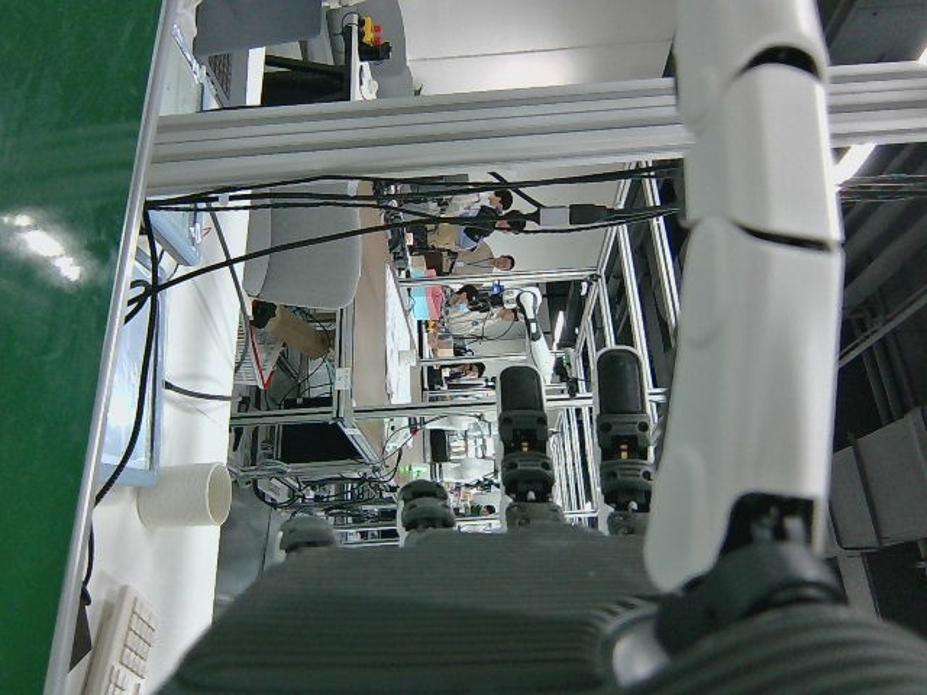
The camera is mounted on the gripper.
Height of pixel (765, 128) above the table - 203 millimeters
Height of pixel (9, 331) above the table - 0 millimeters
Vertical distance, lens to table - 162 millimeters
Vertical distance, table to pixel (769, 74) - 205 millimeters
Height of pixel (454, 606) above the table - 161 millimeters
